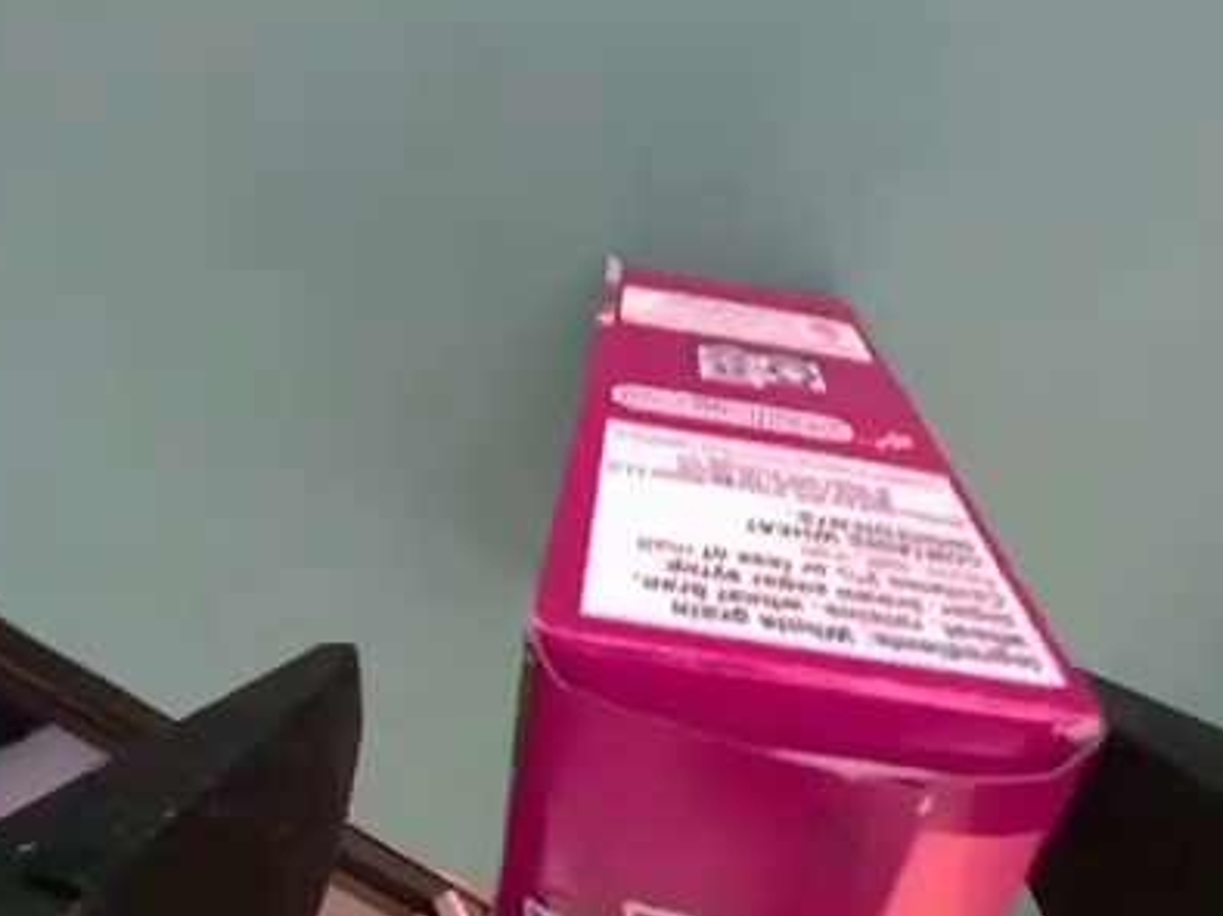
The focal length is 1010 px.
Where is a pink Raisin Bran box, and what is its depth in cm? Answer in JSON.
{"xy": [774, 703], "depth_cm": 7.2}
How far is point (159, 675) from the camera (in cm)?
24.0
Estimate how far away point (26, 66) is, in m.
0.177
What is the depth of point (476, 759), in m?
0.252
